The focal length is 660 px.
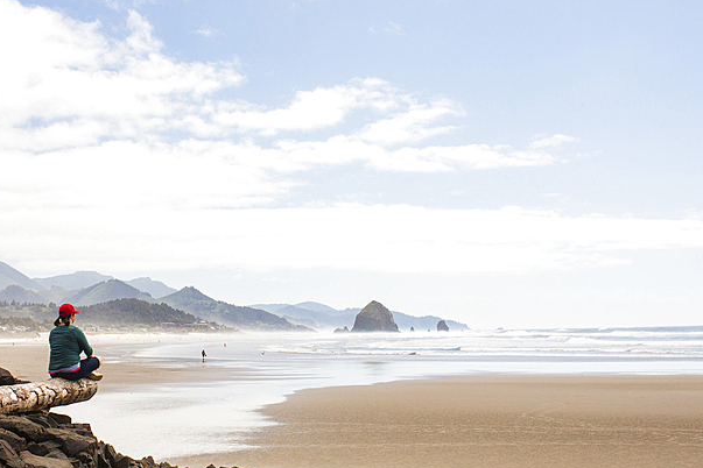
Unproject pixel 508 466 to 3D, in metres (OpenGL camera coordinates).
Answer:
(2.45, -3.68, -10.79)

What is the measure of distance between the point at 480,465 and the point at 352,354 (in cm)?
3868

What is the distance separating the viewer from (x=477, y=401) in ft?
62.0

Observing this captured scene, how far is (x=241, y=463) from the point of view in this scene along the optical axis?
10550mm

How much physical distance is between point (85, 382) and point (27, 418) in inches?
71.0

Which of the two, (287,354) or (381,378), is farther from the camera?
(287,354)

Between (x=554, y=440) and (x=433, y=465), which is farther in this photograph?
(x=554, y=440)

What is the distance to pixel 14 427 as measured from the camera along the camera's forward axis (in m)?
6.79

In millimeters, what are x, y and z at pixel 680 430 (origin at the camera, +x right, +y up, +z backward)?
(6719, -4059, -14425)

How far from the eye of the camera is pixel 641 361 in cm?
3837

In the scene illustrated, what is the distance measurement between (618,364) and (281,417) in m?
25.3

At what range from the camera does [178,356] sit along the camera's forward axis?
44.5m

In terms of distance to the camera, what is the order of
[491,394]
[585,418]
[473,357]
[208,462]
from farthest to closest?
1. [473,357]
2. [491,394]
3. [585,418]
4. [208,462]

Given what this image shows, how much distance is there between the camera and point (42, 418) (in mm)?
7551

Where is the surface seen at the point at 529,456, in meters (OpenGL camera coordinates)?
(2.96, -3.77, -11.53)

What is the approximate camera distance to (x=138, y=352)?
166 ft

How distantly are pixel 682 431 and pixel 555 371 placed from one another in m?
16.3

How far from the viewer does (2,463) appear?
5.95 m

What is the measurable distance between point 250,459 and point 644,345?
5417cm

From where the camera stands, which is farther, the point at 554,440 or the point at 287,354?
the point at 287,354

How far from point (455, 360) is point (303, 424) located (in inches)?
1091

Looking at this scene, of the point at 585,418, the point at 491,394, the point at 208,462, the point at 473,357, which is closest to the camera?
the point at 208,462

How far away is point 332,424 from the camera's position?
577 inches
